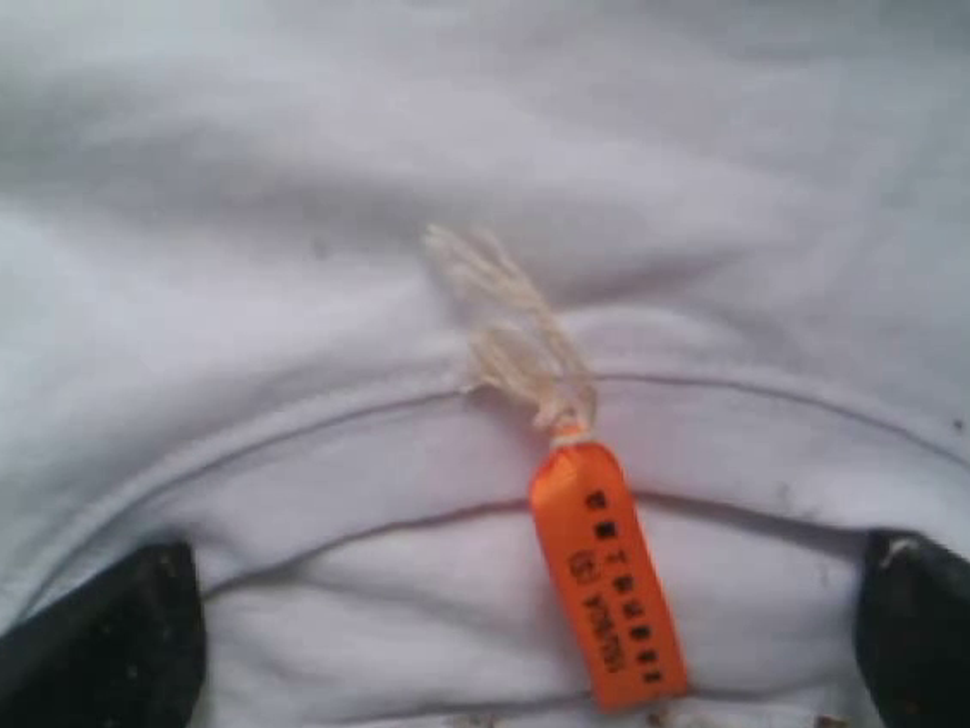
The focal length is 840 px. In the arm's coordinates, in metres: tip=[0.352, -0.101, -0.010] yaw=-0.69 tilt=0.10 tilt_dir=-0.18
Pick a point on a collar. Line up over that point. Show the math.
Collar: at (400, 464)
Where the gripper would land: (526, 577)
Error right in the picture ≈ -0.018 m
Error up in the picture ≈ 0.019 m
Picture right, in the arm's axes = (cos(yaw), sin(yaw)) = (cos(-0.69), sin(-0.69)) = (0.771, -0.637)
Picture up, in the arm's axes = (-sin(yaw), cos(yaw)) = (0.637, 0.771)
Move = error right · picture right + error up · picture up = -0.018 · (0.771, -0.637) + 0.019 · (0.637, 0.771) = (-0.002, 0.026) m
Goal = tip + move = (0.352, -0.101) + (-0.002, 0.026) = (0.350, -0.075) m
Distance to move = √((-0.002)² + 0.026²) = 0.026 m
Lined up before the move (within 0.02 m)? 0.026 ≥ 0.02, so no
